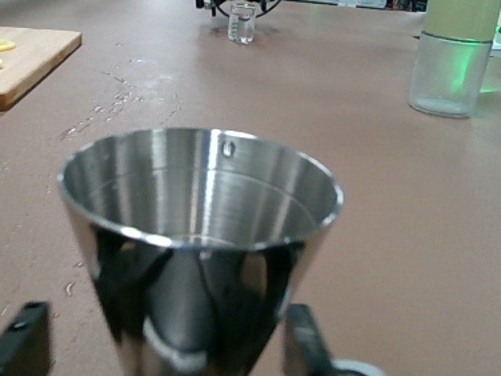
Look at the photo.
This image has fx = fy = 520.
Current distance from fingertips to the metal cup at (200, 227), in cm? A rough figure will do.
8 cm

